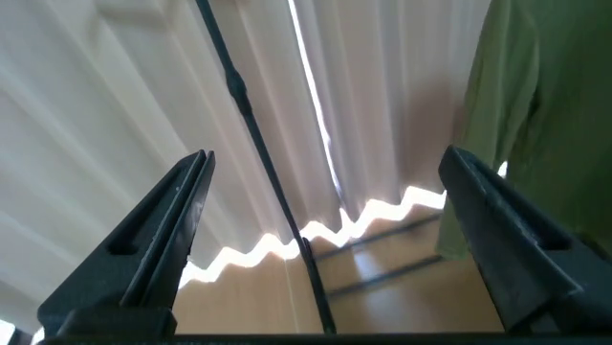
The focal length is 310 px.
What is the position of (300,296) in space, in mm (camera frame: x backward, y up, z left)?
(-1148, -453, 12)

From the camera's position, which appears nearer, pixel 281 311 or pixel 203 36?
pixel 203 36

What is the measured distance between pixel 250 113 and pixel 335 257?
29.46 inches

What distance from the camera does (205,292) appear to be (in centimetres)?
125.5

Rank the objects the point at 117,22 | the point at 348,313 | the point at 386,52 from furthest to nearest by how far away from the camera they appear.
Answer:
1. the point at 348,313
2. the point at 386,52
3. the point at 117,22

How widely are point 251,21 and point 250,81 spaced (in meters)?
0.16

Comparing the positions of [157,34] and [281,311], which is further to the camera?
[281,311]

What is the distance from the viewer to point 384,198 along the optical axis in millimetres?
1261

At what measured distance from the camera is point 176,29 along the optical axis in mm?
701

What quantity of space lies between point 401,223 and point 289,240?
1.495ft

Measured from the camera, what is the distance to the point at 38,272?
115.6cm

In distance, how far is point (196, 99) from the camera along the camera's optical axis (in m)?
0.82

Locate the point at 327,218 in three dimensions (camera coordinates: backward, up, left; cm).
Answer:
(-124.2, -17.5, -9.4)

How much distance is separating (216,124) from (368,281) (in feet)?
2.48

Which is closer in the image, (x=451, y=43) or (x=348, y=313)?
(x=451, y=43)

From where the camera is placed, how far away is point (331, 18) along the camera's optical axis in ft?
2.47

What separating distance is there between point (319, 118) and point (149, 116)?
1.529ft

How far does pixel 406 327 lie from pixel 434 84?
74.9 cm

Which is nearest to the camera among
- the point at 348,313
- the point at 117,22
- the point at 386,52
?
the point at 117,22

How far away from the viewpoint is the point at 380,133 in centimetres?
99.3

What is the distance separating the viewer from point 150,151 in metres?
0.91

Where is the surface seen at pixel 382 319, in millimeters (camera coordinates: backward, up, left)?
(-1019, -479, -257)

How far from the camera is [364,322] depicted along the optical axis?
102.7cm
